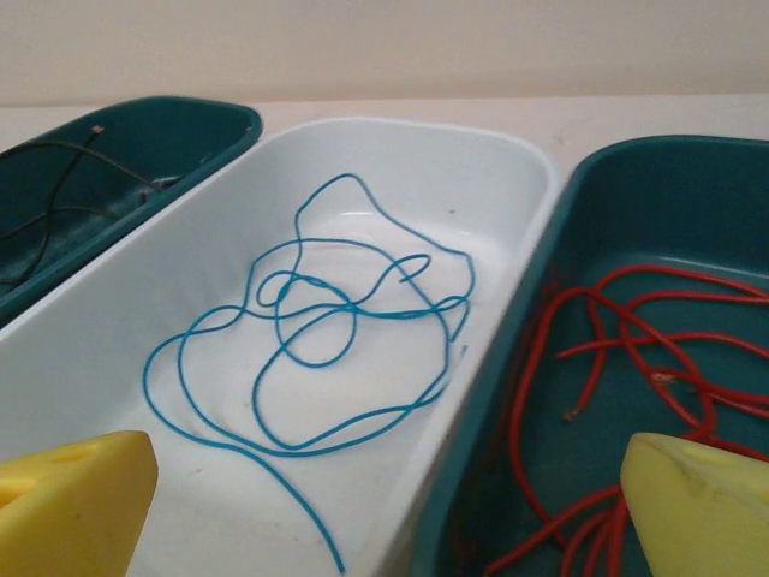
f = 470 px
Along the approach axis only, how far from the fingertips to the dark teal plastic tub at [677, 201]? Something like 147 millimeters.
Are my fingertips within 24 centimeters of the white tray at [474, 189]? yes
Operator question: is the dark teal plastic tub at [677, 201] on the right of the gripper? yes
